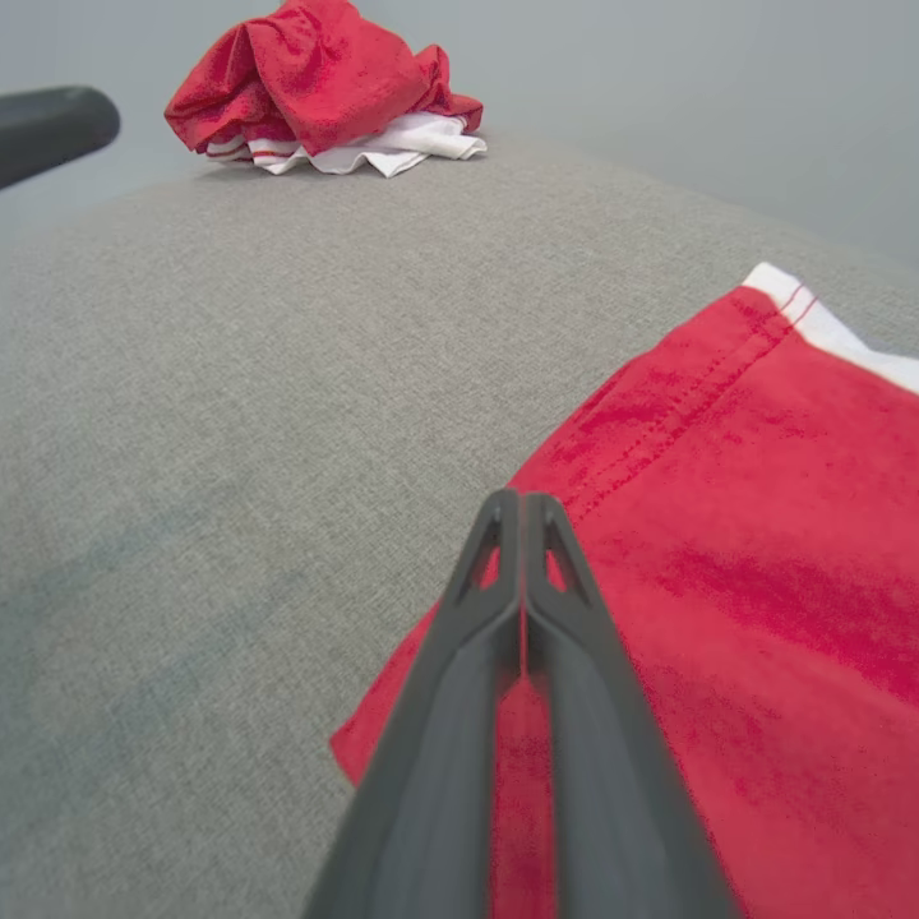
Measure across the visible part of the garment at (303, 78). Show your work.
Actual size ≈ 16.9 cm
Edge pixels: (186, 78), (448, 78)
Apparent size = 448 − 186 = 262 px
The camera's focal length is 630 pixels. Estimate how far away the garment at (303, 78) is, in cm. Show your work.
Distance = focal length × actual size ÷ apparent size = 630 × 16.9 ÷ 262 = 40.6 cm
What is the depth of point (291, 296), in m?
0.304
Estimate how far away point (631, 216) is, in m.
0.350
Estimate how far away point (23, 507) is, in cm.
23.3
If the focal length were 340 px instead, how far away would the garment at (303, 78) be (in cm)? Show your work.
Distance = focal length × actual size ÷ apparent size = 340 × 16.9 ÷ 262 = 21.9 cm
